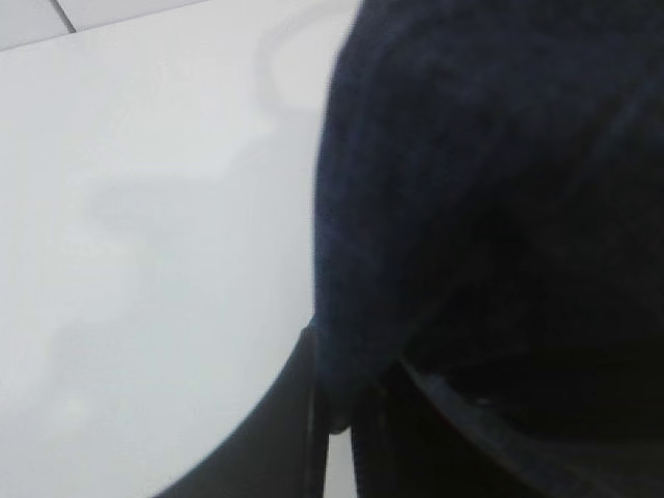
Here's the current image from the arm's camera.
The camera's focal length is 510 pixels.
### How far away from the viewer does the point at (282,458) sit?
~6.9 cm

### Please report the distance between the lens and the point at (170,252).
~26.0 cm

### Would you say the point at (251,292) or the point at (212,141) is farther from the camera?
the point at (212,141)

### So how far away from us is the point at (302,374) in this picture?
~9.4 cm

